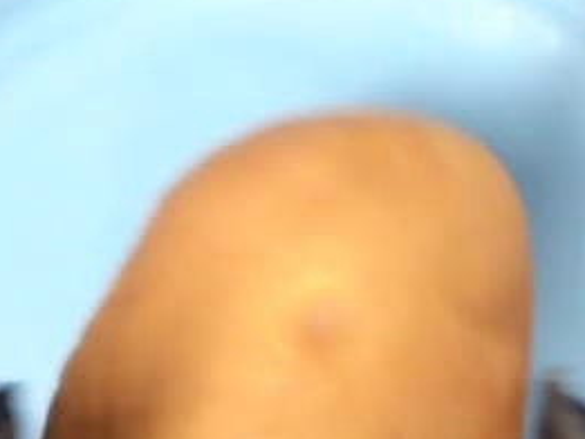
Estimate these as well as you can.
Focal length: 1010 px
How far away does the potato at (296, 395) sit from the point where this was shot, in centimetres? No need to be exact. Leave out the unit.
=> 11
What is the distance between the camera and point (552, 126), in centimetres? No need to be exact. Leave out the unit.
=> 17
Along the viewing direction, how far away is point (505, 108), in centimetres? No need to be exact. Leave out the unit.
=> 17
Are the camera and point (43, 57) separated by more than 10 cm? Yes or no?
=> yes
How far into the scene is point (52, 276), counting from the camera, in centimetres? No need to be exact. Leave out the unit.
=> 17
how far between the potato at (296, 395) and point (43, 57)
(in centimetres) No need to be exact. Leave out the unit.
=> 9
Tell me how far into the scene point (545, 173) sits, measured from the camera. (in centimetres) No need to be exact. Leave out the unit.
=> 17
